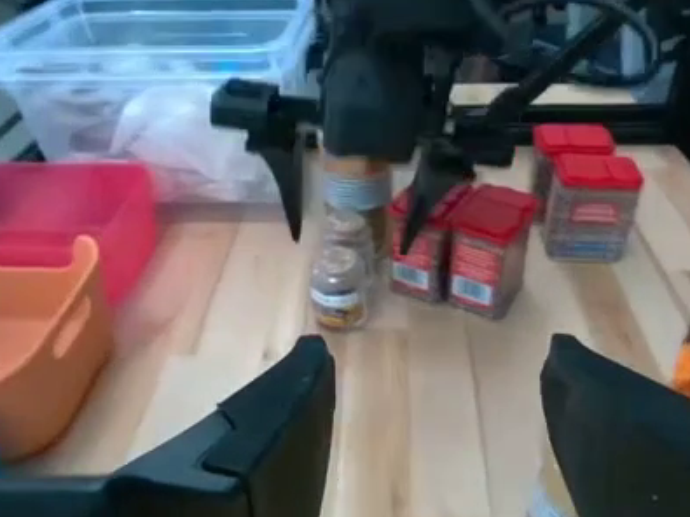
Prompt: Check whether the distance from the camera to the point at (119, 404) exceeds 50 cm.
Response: no

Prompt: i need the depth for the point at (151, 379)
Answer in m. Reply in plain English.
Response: The point at (151, 379) lies at roughly 0.405 m from the camera.

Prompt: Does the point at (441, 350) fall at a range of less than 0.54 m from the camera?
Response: yes

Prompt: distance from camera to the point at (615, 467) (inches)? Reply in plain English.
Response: The point at (615, 467) appears at a camera distance of 2.9 in.

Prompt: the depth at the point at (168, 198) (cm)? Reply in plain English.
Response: The distance between the lens and the point at (168, 198) is 54.5 cm.

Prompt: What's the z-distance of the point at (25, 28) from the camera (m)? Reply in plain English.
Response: The point at (25, 28) appears at a camera distance of 0.524 m.

